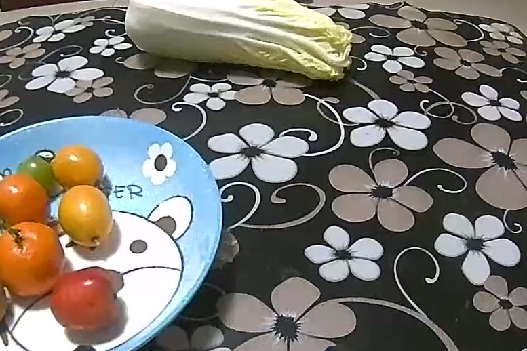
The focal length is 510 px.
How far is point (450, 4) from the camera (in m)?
1.670
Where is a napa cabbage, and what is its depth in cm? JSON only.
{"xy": [237, 19], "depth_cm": 39.9}
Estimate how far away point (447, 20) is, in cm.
51.3
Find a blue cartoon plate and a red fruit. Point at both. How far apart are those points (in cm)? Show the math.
Blue cartoon plate: at (194, 195), depth: about 29.7 cm
Red fruit: at (84, 297), depth: about 23.8 cm
Difference across the image: about 7.5 cm
Depth difference = 29.7 - 23.8 = 5.9 cm
Straight-line distance = sqrt(difference across the image^2 + depth difference^2) = sqrt(7.5^2 + 5.9^2) = 9.5 cm
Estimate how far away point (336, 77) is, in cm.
41.0
